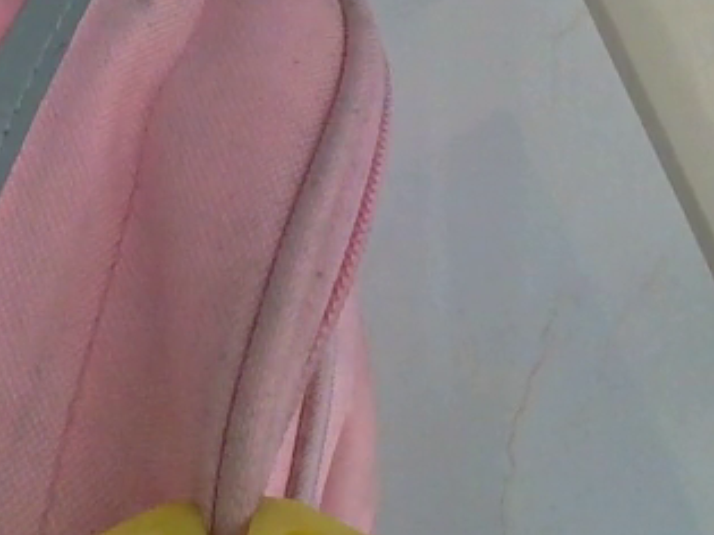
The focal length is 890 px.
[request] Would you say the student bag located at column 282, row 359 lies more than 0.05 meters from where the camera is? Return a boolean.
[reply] True
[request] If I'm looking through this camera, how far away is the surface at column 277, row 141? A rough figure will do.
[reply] About 0.13 meters.
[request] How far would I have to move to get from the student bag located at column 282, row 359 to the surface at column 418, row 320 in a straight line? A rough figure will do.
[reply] That's roughly 0.32 meters.
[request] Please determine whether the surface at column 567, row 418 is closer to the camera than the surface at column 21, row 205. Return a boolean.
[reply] False
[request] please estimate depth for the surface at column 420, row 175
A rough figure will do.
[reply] Approximately 0.46 meters.
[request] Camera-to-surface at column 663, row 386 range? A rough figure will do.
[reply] About 0.55 meters from the camera.
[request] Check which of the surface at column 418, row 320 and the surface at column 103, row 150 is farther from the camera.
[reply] It's the surface at column 418, row 320.
